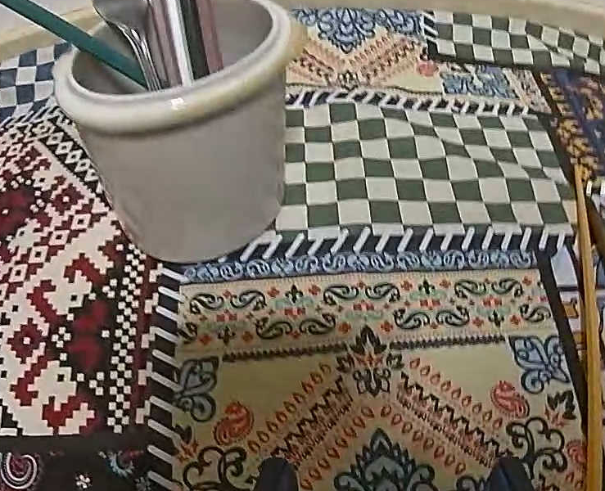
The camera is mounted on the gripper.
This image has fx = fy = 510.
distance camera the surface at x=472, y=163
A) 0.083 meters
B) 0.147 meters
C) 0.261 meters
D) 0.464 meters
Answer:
C
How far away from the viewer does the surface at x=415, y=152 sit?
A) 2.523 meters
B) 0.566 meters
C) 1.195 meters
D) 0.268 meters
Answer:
D
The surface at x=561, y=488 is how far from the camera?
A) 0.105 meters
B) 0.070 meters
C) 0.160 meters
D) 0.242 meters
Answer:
C
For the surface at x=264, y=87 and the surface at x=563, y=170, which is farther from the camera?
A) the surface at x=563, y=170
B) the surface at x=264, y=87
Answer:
A
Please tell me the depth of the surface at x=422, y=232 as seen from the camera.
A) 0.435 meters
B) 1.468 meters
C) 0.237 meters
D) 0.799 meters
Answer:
C
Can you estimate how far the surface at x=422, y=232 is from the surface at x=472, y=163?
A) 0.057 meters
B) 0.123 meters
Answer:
A
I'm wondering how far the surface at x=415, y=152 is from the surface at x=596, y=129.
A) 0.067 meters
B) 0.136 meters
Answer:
B
